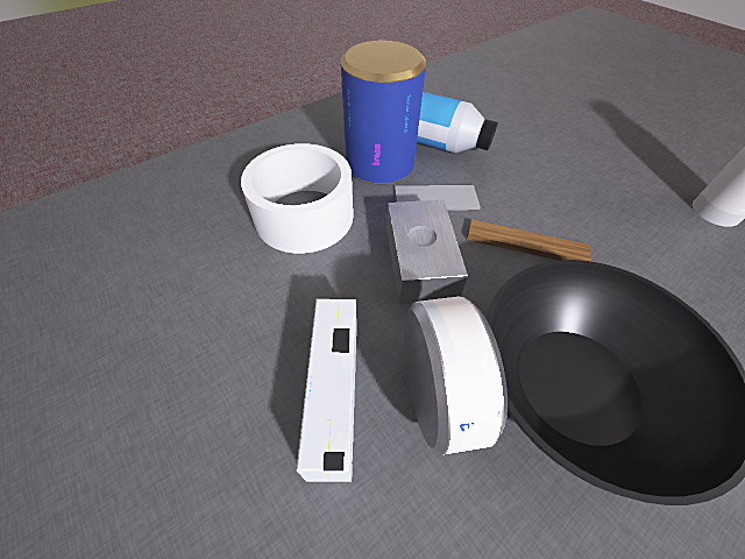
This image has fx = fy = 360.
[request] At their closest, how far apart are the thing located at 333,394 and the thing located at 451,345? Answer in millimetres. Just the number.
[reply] 32
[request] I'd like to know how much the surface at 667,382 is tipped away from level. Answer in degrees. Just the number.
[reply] 45
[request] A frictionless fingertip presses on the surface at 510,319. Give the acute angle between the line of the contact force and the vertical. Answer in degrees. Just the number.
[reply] 50
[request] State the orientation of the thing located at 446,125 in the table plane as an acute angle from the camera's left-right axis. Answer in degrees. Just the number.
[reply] 26
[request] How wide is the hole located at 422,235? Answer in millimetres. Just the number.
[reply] 23
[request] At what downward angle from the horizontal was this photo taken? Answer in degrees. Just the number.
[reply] 53
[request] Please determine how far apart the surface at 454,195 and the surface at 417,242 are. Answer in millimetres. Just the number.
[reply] 103
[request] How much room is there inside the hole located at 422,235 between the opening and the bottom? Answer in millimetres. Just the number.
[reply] 4
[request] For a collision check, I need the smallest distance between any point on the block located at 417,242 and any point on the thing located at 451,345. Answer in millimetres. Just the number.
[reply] 33
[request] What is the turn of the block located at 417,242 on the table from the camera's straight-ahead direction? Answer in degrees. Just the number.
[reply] 6
